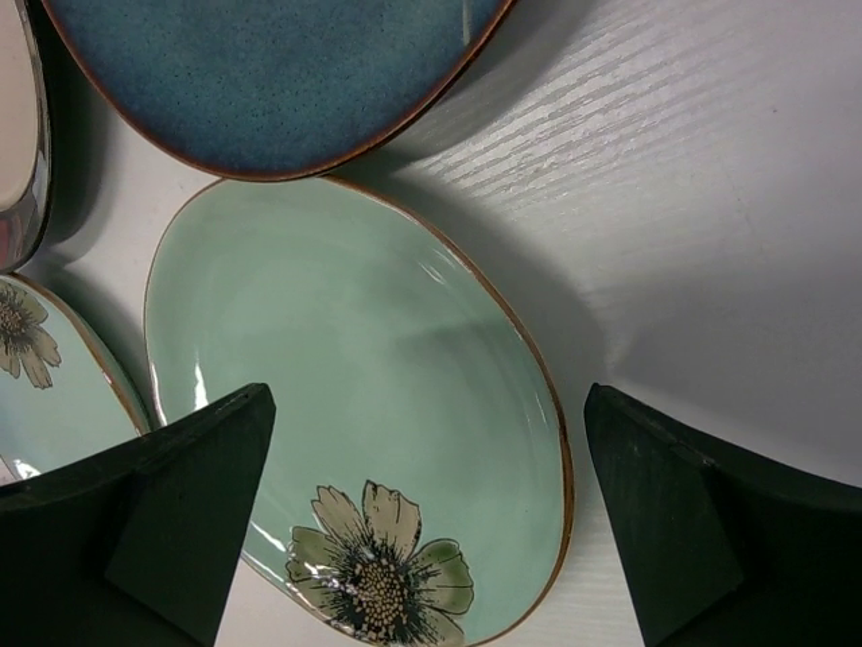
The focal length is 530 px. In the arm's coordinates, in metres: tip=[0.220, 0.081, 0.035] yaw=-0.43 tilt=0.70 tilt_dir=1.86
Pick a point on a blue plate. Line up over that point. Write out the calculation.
Blue plate: at (261, 88)
Spot straight below the gripper: (477, 352)
Offset right in the picture: about -0.072 m
Offset up in the picture: about 0.083 m
Picture right, in the arm's axes = (cos(yaw), sin(yaw)) = (cos(-0.43), sin(-0.43)) = (0.909, -0.417)
Picture up, in the arm's axes = (-sin(yaw), cos(yaw)) = (0.417, 0.909)
Move = offset right * picture right + offset up * picture up = -0.072 * (0.909, -0.417) + 0.083 * (0.417, 0.909) = (-0.031, 0.105) m
Goal = tip + move = (0.220, 0.081) + (-0.031, 0.105) = (0.189, 0.186) m
Length of the move = sqrt((-0.031)^2 + 0.105^2) = 0.109 m
Lined up to begin with (within 0.02 m)? 0.109 >= 0.02, so no
